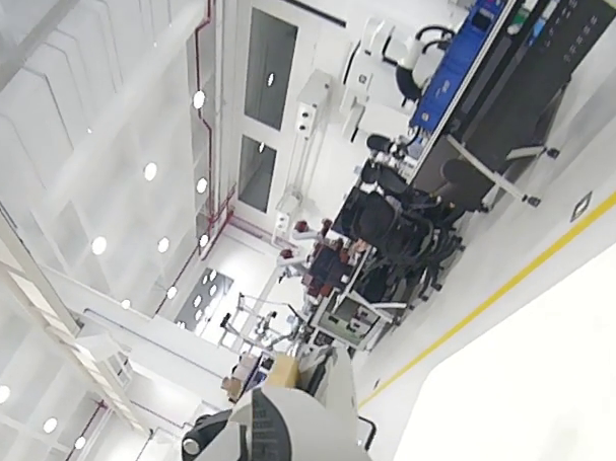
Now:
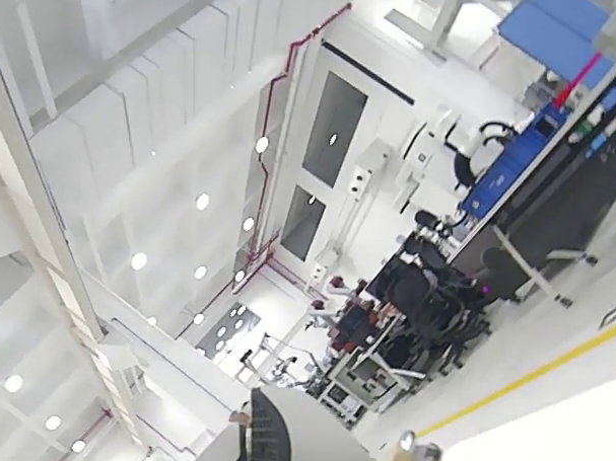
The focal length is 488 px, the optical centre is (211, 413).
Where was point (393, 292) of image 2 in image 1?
[359, 225]
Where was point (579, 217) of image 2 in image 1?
[533, 110]
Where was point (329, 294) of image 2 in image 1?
[296, 241]
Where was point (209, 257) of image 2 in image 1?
[169, 227]
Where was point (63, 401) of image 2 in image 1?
[55, 402]
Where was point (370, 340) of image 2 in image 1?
[345, 280]
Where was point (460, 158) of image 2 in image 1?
[401, 72]
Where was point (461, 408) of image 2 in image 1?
[446, 330]
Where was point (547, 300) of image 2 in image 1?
[515, 202]
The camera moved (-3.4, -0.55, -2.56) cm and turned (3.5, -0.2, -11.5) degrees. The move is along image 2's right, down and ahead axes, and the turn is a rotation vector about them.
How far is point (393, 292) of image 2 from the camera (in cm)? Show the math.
Same point in image 1: (359, 225)
Lens distortion: small
Corrected for the turn = (359, 225) rotated by (-3.5, 0.2, 11.5) degrees = (389, 291)
Shift in x = 389 - 393 = -4 px, too small to triangulate
Estimated depth ≈ 401.5 cm
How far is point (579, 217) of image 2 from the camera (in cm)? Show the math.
Same point in image 1: (533, 110)
Lens distortion: too large to triangulate
Estimated depth ≈ 236.9 cm
